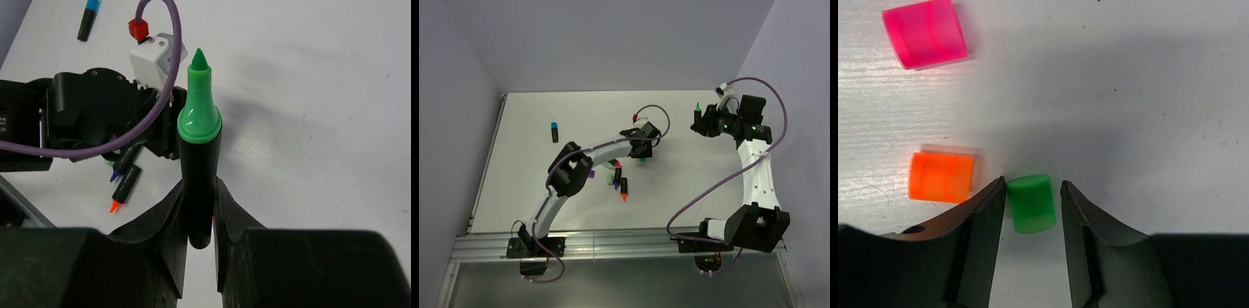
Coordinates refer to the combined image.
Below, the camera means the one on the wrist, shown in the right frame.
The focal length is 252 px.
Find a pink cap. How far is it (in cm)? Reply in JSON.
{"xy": [925, 33], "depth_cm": 11.2}
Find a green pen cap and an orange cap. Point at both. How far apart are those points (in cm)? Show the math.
Green pen cap: at (1030, 203), depth ≈ 14.8 cm
Orange cap: at (941, 177), depth ≈ 13.3 cm
Difference across the image ≈ 5.0 cm
Depth difference = 14.8 - 13.3 = 1.5 cm
Straight-line distance = √(difference across the image² + depth difference²) = √(5.0² + 1.5²) = 5.2 cm
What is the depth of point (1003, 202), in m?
0.146
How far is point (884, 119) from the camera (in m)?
0.130
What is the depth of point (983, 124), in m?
0.140
